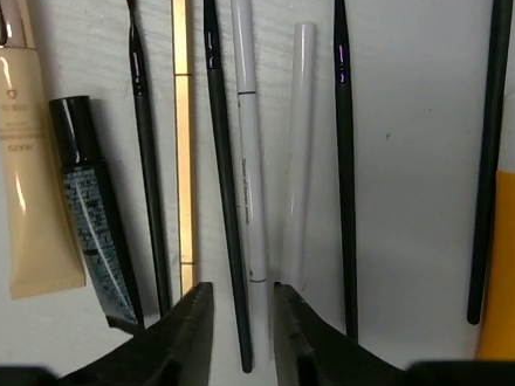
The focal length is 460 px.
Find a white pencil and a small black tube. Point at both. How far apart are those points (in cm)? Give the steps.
White pencil: pixel (248, 125), depth ≈ 17.4 cm
Small black tube: pixel (94, 207), depth ≈ 17.3 cm
Gap across the image ≈ 6.6 cm
Depth gap = 17.4 - 17.3 = 0.1 cm
Total distance = √(gap across the image² + depth gap²) = √(6.6² + 0.1²) = 6.6 cm
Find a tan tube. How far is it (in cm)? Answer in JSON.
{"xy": [18, 137], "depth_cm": 17.0}
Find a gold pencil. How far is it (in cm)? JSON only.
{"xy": [180, 125], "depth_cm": 17.5}
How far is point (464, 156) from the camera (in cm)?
17.2
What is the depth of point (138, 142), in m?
0.18
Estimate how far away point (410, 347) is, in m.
0.19
